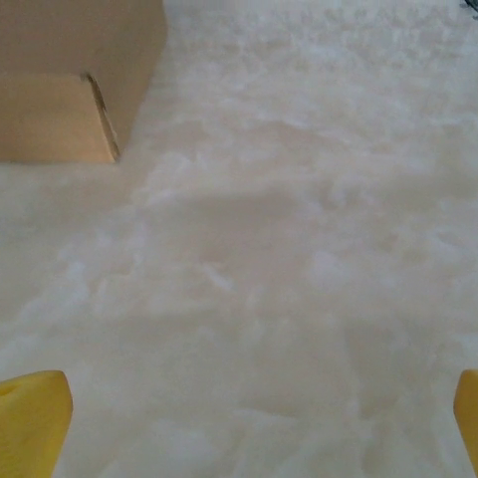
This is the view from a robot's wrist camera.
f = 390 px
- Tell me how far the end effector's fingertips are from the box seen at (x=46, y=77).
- 18 centimetres
